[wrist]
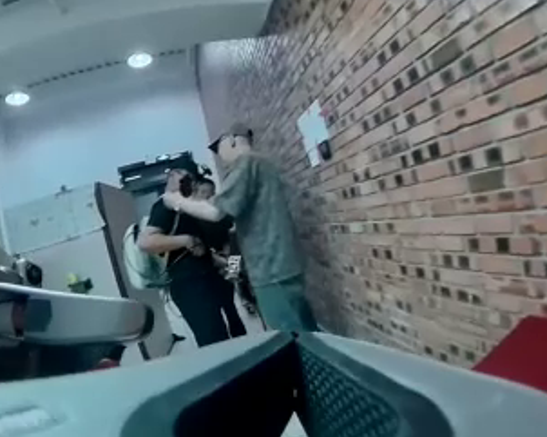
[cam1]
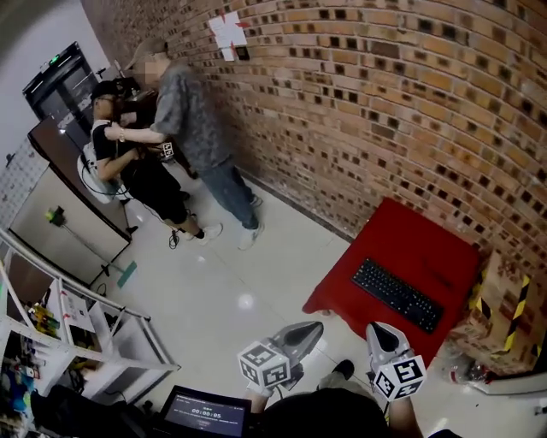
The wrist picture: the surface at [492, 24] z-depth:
0.434 metres
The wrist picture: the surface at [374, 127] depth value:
0.987 metres
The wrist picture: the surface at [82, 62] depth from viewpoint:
1.591 metres
